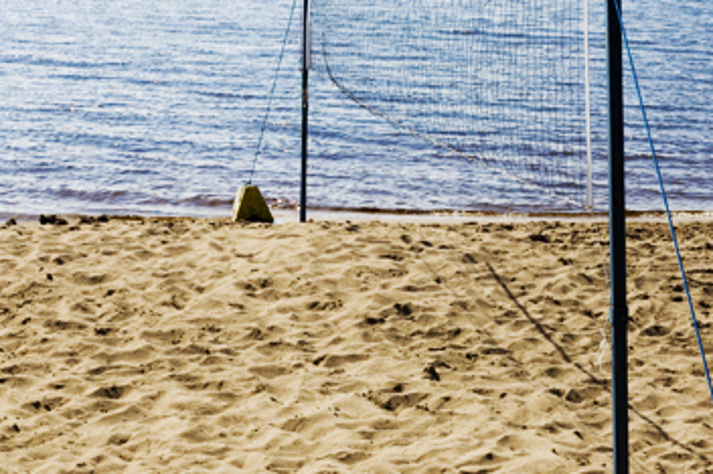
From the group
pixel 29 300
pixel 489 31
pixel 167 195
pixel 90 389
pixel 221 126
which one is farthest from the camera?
pixel 489 31

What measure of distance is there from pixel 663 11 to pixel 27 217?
121ft

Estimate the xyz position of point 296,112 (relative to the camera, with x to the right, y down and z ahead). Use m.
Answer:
(-1.25, -2.61, 20.42)

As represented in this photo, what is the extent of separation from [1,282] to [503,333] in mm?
3991

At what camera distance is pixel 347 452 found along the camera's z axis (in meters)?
5.30

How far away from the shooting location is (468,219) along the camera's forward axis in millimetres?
12234

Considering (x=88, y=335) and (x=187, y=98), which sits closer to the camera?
(x=88, y=335)

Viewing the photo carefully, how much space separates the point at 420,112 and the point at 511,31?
13.2 meters

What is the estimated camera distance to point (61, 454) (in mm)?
5197

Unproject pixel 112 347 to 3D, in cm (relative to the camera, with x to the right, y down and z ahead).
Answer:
(-167, 76, 664)

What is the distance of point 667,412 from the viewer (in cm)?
594

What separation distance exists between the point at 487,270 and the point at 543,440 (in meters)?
2.87

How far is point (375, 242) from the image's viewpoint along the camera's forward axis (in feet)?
28.8

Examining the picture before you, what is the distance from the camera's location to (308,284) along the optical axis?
7771mm

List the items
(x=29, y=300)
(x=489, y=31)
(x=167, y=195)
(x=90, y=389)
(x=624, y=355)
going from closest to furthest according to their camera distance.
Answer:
(x=624, y=355) < (x=90, y=389) < (x=29, y=300) < (x=167, y=195) < (x=489, y=31)

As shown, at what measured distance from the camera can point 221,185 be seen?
14.4 metres

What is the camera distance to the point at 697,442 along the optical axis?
18.2 ft

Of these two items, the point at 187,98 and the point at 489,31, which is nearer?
the point at 187,98

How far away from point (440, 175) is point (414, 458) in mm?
10089

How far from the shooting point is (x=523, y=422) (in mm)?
5748

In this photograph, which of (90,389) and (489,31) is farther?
(489,31)

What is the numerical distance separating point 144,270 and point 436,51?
21.0 metres

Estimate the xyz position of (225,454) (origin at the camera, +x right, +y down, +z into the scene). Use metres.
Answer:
(-0.70, 1.16, 5.26)
